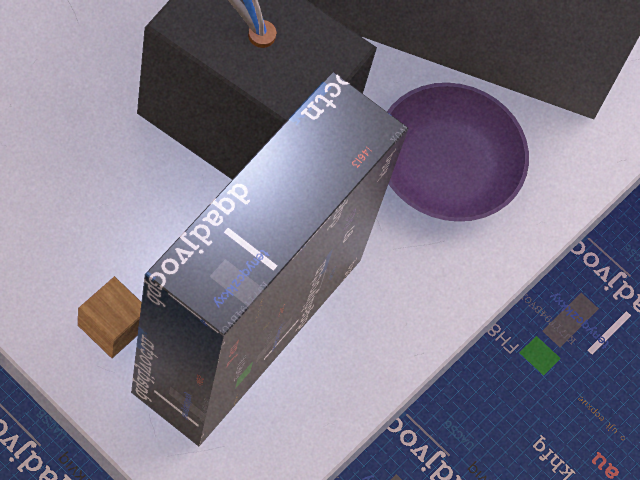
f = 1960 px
The bowl at column 458, row 152 is at a depth of 1.38 meters.
The segment joining the spot at pixel column 504, row 78 and the spot at pixel column 134, row 244 has a length of 0.29 meters.
The camera sees the box at column 263, row 257 at a depth of 1.11 meters.
Measured in 3D, the distance from the spot at pixel column 429, row 104 to the bowl at column 458, row 152 is 0.04 meters.
